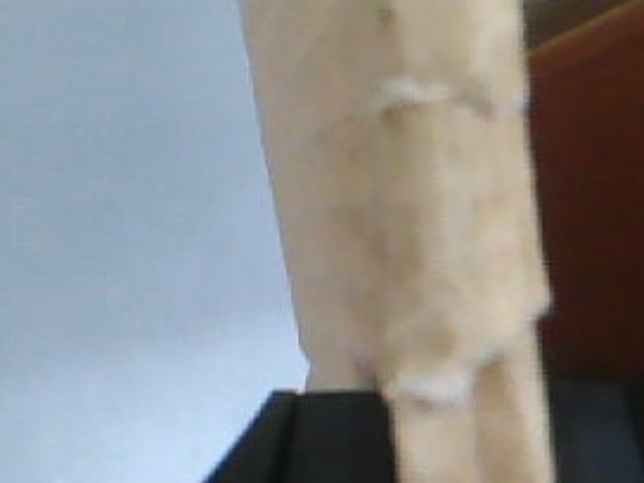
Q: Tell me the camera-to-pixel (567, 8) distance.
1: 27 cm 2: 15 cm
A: 1
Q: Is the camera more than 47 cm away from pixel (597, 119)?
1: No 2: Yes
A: 1
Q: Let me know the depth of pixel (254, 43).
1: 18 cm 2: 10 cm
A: 1
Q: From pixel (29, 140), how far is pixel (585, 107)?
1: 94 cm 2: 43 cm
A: 1
